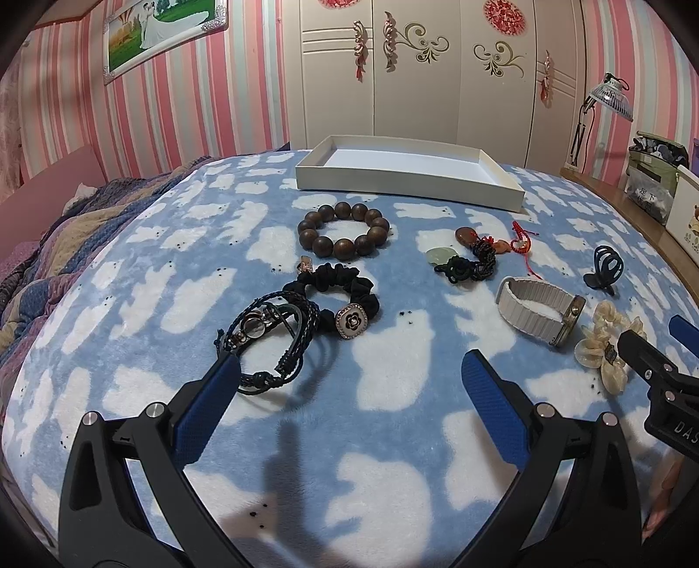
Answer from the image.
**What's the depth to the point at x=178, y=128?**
61.8 in.

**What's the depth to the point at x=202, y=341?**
6.8 in.

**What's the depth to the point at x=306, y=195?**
14.1 in.

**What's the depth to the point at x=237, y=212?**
12.7 in.

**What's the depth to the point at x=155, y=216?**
13.4 in.

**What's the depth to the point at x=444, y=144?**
19.7 in.

